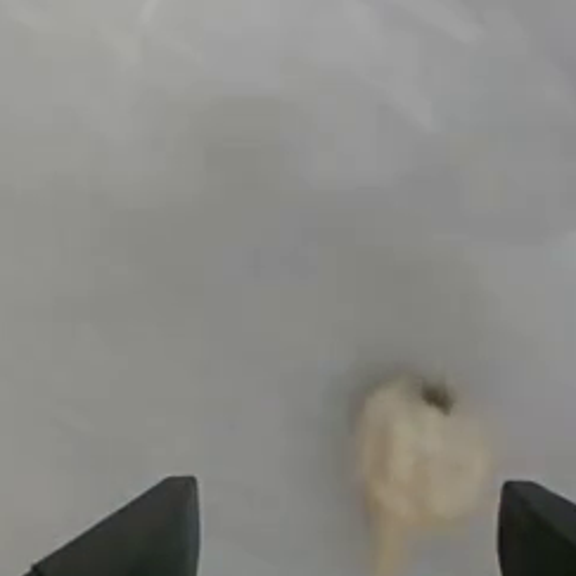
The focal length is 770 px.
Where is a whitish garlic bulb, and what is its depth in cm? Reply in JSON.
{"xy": [418, 465], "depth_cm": 19.6}
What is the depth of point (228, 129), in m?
0.20
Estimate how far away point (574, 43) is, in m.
0.20
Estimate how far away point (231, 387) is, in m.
0.22
